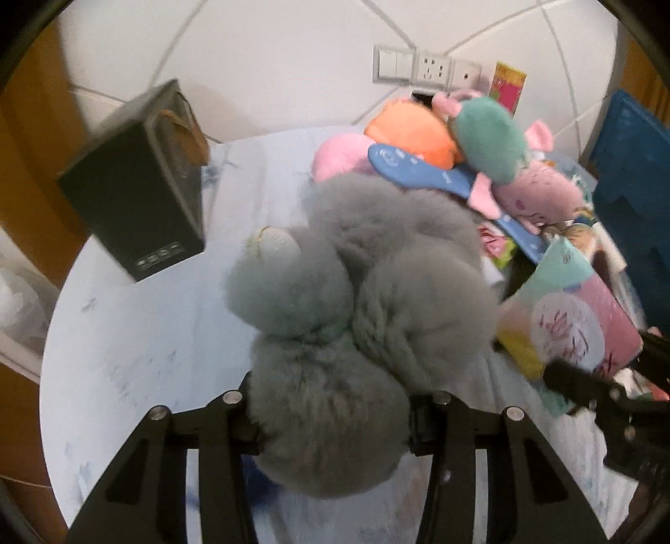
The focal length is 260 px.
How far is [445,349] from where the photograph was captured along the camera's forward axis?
0.071 meters

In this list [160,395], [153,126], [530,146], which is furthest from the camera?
[530,146]

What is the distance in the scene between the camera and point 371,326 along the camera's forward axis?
7.5 centimetres

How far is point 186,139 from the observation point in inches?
9.49

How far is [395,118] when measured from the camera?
229 millimetres

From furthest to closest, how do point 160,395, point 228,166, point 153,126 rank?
point 228,166 > point 160,395 > point 153,126

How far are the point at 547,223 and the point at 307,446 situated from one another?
0.323 m

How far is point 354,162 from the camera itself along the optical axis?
22.3 cm

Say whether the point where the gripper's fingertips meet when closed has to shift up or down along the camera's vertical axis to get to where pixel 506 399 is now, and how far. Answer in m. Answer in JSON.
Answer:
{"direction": "down", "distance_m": 0.072}

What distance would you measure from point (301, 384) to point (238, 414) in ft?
0.084

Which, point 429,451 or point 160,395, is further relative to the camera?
point 160,395

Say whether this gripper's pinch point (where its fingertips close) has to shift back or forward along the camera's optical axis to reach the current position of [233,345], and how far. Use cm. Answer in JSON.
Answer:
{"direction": "forward", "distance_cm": 8.5}

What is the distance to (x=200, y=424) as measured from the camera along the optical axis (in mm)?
67

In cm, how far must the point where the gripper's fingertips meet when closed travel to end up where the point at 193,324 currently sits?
16.8

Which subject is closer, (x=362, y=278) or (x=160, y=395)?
(x=362, y=278)

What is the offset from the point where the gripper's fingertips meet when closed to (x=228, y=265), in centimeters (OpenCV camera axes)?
(-11.3, -5.3, 13.0)

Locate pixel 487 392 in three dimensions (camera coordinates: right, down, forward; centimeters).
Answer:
(13.8, 9.8, 18.6)

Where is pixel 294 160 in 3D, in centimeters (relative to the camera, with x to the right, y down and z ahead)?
(-6.2, -19.2, 36.9)

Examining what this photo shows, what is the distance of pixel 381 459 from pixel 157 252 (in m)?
0.295

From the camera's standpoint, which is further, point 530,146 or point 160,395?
point 530,146

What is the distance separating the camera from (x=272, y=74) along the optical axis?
1.155 ft

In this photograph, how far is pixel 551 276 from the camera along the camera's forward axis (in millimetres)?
109

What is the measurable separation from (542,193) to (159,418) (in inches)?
13.33

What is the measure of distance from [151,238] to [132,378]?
0.153 meters

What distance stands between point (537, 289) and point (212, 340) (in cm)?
25.8

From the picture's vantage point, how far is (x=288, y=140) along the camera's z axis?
41.0 cm

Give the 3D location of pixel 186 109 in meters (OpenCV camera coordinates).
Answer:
(-0.232, -0.274, 0.287)
